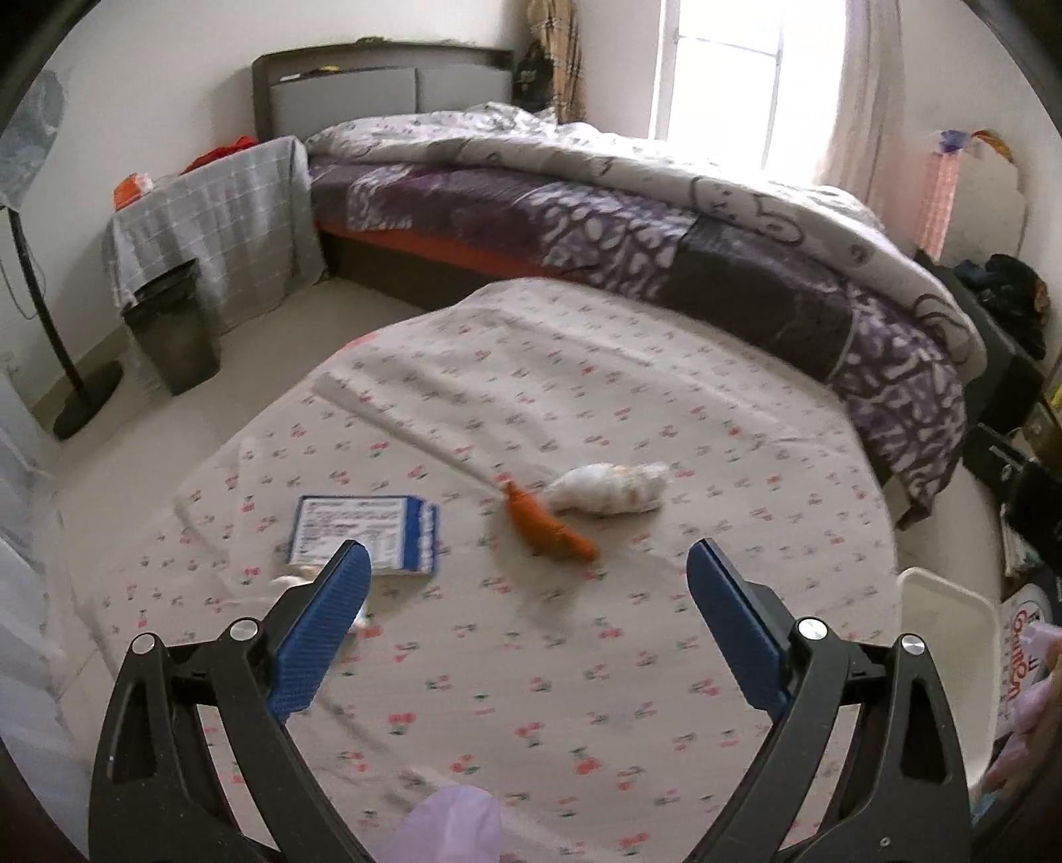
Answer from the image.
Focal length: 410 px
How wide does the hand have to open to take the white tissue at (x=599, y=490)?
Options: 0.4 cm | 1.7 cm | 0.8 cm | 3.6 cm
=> 3.6 cm
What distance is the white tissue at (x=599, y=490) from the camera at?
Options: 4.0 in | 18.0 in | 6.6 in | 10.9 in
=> 10.9 in
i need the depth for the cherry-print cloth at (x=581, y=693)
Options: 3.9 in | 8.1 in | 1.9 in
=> 8.1 in
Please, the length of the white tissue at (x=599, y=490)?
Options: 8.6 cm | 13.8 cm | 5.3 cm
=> 8.6 cm
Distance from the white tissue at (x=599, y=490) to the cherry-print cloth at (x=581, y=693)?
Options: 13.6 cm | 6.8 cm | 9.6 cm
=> 13.6 cm
